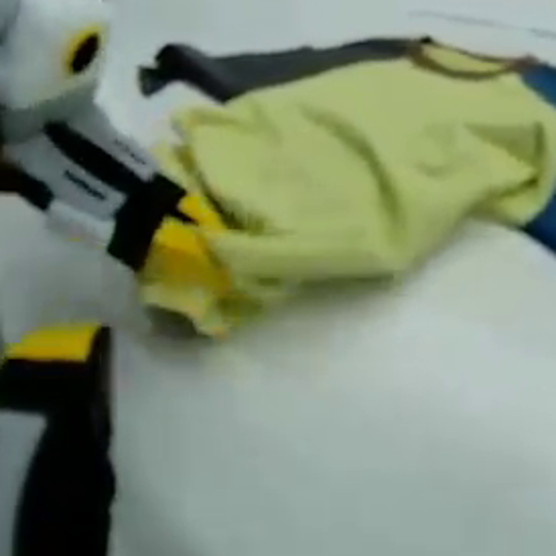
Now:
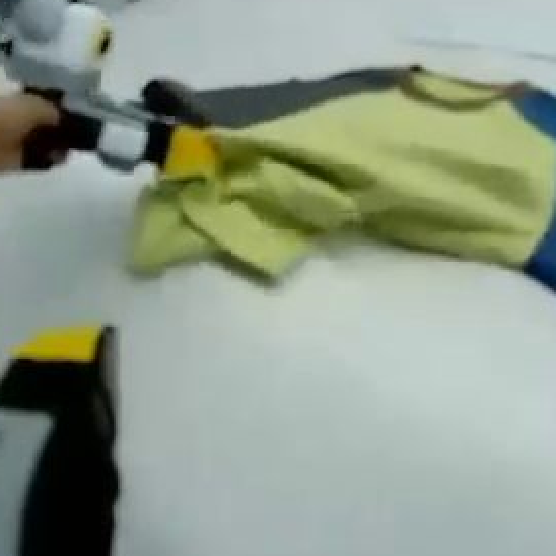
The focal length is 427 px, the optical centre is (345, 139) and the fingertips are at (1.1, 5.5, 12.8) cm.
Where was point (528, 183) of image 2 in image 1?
[534, 151]
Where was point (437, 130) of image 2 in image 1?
[446, 99]
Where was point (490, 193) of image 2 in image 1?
[496, 160]
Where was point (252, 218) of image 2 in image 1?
[261, 180]
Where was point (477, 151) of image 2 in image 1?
[485, 119]
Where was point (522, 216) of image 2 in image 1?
[528, 182]
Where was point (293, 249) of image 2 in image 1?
[301, 212]
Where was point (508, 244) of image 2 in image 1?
[513, 207]
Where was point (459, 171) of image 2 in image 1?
[466, 138]
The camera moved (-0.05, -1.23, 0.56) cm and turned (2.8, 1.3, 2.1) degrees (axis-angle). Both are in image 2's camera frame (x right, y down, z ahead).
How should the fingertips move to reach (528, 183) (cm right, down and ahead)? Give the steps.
In image 1: (534, 151)
Lens distortion: too large to triangulate
Estimated depth ≈ 25.5 cm
Right of the camera ≈ 11.7 cm
Down from the camera ≈ 2.8 cm
Offset = (right, down, depth) - fingertips = (11.7, 2.8, 25.5) - (1.1, 5.5, 12.8) = (10.6, -2.7, 12.7) cm
Between the fingers? no
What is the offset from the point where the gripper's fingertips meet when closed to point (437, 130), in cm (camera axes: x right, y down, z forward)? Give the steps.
In image 1: (446, 99)
Lens distortion: too large to triangulate
Estimated depth ≈ 34.7 cm
Right of the camera = (x - centre x) * depth / focal length = (437 - 345) * 34.7 / 427 = 7.5 cm
Down from the camera = (y - centre y) * depth / focal length = (130 - 139) * 34.7 / 427 = -0.7 cm
Offset = (right, down, depth) - fingertips = (7.5, -0.7, 34.7) - (1.1, 5.5, 12.8) = (6.4, -6.2, 21.9) cm
Between the fingers? no
